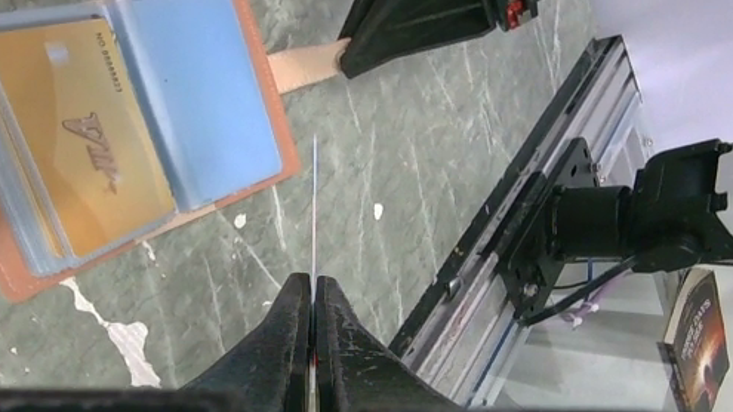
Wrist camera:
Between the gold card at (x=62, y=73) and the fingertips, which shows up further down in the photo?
In the photo, the fingertips appear further down.
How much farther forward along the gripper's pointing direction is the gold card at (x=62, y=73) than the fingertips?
Projected onto the approach axis, the distance from the fingertips to the gold card at (x=62, y=73) comes to 10.0 centimeters.
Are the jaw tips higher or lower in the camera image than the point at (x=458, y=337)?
The jaw tips are higher in the camera image.
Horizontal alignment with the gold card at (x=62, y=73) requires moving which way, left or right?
Horizontally, the gold card at (x=62, y=73) is offset from the gripper to the left.
